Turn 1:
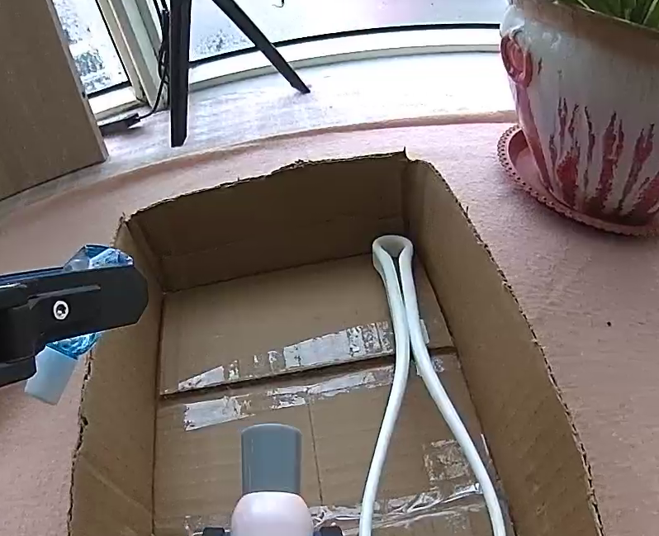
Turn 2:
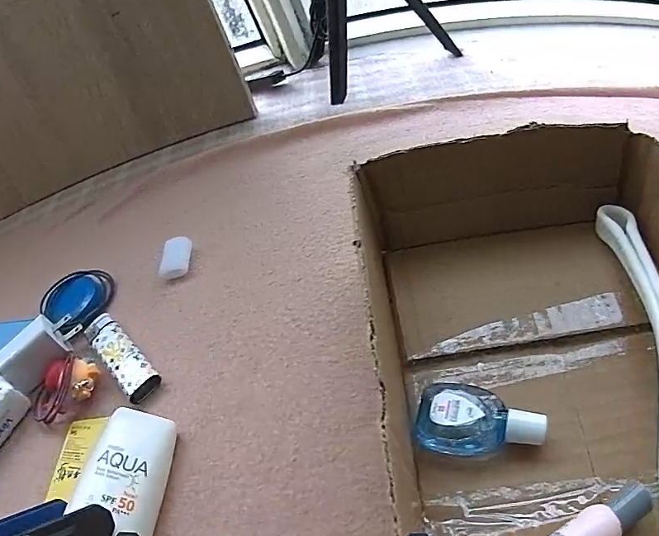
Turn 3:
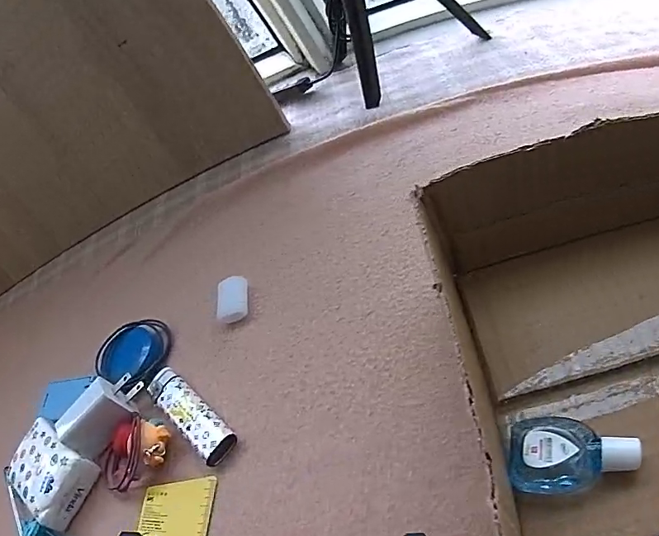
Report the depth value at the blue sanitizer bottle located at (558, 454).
Approx. 172mm
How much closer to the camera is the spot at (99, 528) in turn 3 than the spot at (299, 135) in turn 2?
162mm
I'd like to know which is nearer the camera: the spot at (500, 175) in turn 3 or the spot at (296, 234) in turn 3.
The spot at (500, 175) in turn 3
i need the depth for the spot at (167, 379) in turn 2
Approx. 277mm
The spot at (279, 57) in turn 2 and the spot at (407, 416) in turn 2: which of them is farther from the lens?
The spot at (279, 57) in turn 2
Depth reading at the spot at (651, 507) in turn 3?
Approx. 156mm
